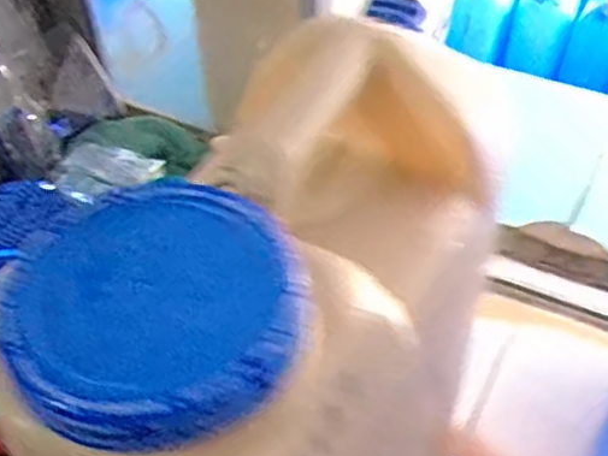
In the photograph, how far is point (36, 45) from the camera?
938 millimetres

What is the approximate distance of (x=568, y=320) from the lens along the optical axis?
0.800 meters

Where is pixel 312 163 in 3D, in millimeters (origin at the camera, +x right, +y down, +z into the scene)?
(5, -35, 431)

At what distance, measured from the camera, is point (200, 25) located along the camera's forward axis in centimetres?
101.9

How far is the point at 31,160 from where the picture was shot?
0.964 meters

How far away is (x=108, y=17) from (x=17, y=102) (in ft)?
0.549

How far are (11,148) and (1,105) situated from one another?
0.052m

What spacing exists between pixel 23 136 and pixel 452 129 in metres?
0.665

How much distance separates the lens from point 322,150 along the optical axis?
0.436m

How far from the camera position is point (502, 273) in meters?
0.879

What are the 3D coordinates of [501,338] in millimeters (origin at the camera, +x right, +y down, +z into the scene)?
(206, 116, 790)

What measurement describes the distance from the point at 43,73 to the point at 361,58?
0.705 metres

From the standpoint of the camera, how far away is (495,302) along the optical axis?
0.833 m

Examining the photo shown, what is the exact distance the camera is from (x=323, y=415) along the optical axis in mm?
311

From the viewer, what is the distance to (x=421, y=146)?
1.500 feet

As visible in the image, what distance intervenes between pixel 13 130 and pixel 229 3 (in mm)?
305

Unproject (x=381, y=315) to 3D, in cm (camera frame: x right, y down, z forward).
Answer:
(3.6, 4.1, 35.2)
